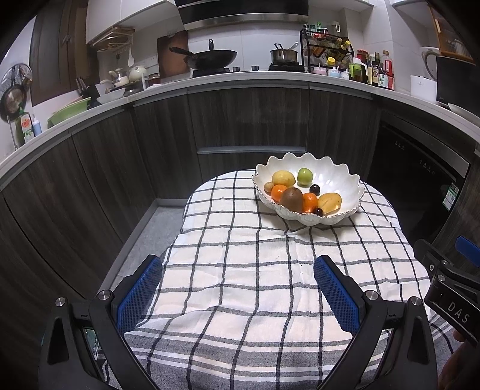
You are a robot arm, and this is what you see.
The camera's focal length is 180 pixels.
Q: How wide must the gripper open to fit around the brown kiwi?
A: Roughly 5.0 cm
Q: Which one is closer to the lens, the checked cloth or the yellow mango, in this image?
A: The checked cloth
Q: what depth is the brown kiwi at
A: Roughly 37.2 cm
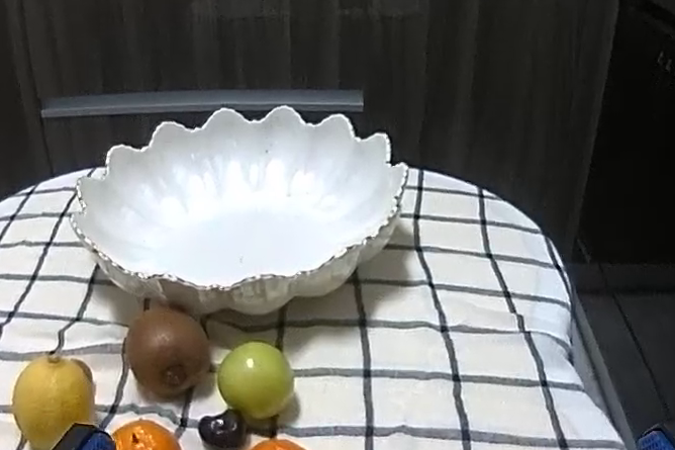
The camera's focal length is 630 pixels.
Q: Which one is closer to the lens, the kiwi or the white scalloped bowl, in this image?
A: The kiwi
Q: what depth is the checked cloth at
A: Roughly 43.6 cm
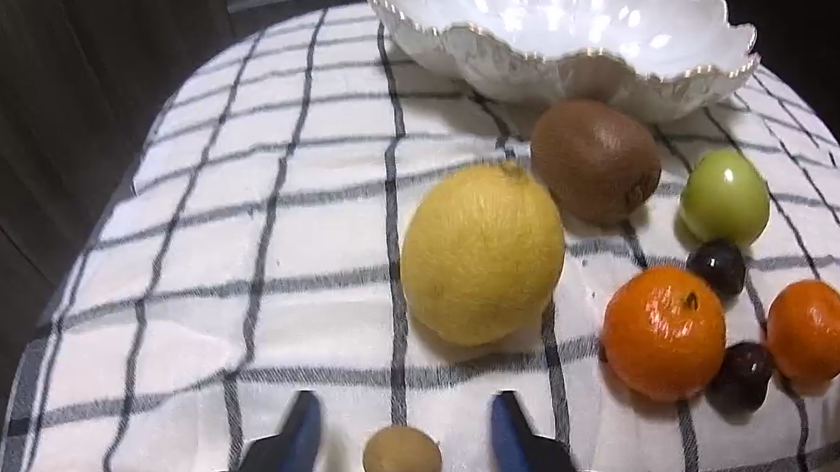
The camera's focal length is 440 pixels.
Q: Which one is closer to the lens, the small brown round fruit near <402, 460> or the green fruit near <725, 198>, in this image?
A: The small brown round fruit
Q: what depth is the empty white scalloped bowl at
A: Roughly 32.8 cm
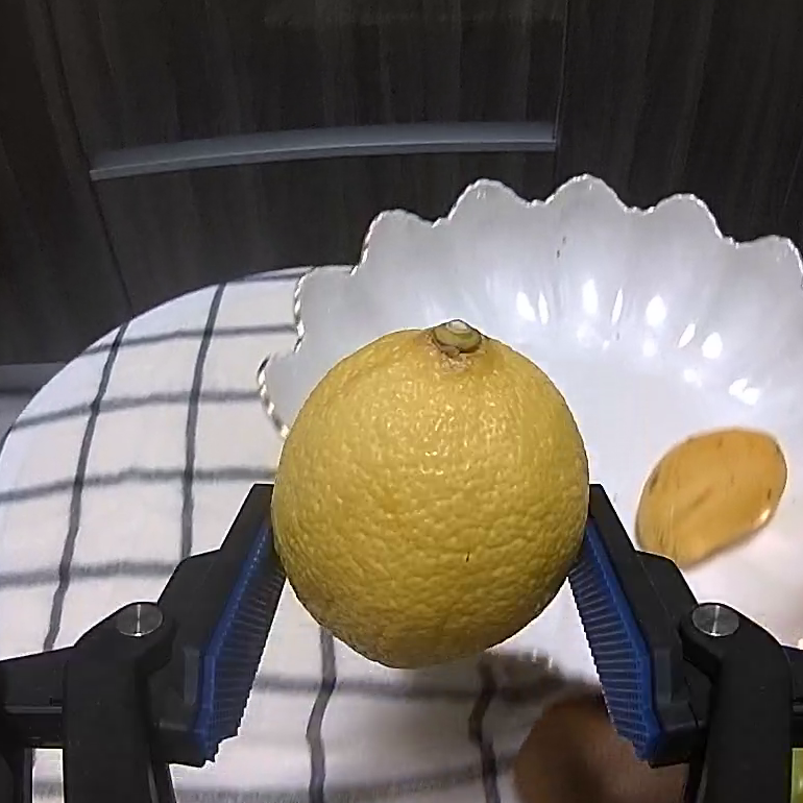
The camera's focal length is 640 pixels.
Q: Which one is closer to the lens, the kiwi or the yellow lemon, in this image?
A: The yellow lemon
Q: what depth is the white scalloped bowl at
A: Roughly 34.8 cm
